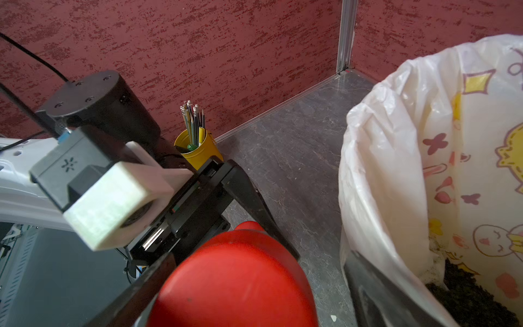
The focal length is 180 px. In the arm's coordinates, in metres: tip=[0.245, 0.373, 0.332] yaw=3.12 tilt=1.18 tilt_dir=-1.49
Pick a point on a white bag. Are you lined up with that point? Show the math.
White bag: at (436, 123)
Going straight down, the gripper lands at: (259, 264)
Gap right in the picture ≈ 0.171 m
Gap up in the picture ≈ 0.127 m
Picture right, in the arm's axes = (cos(yaw), sin(yaw)) = (cos(3.12), sin(3.12)) = (-1.000, 0.022)
Picture up, in the arm's axes = (-sin(yaw), cos(yaw)) = (-0.022, -1.000)
Move = gap right × picture right + gap up × picture up = 0.171 × (-1.000, 0.022) + 0.127 × (-0.022, -1.000) = (-0.174, -0.123) m
Goal = tip + move = (0.245, 0.373) + (-0.174, -0.123) = (0.071, 0.250) m
Distance to move = √((-0.174)² + (-0.123)²) = 0.213 m
Lined up (within 0.02 m)? 0.213 ≥ 0.02, so no
